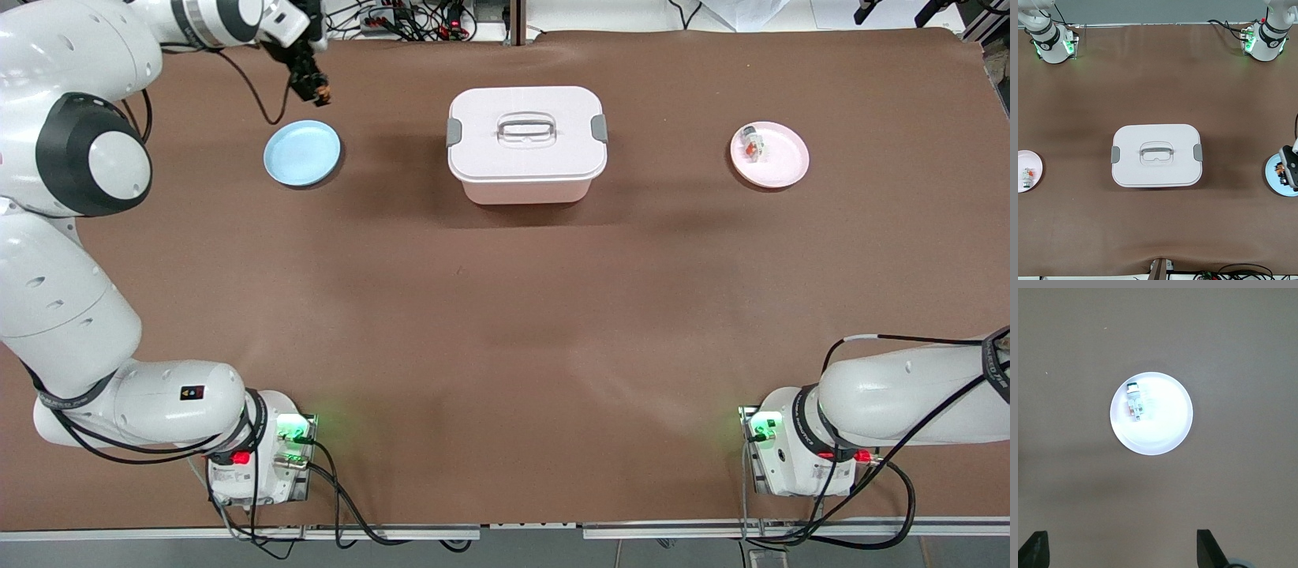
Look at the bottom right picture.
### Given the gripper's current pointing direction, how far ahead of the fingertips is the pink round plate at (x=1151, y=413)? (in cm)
42.3 cm.

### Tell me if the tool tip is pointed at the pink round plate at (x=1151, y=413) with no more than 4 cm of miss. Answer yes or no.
No.

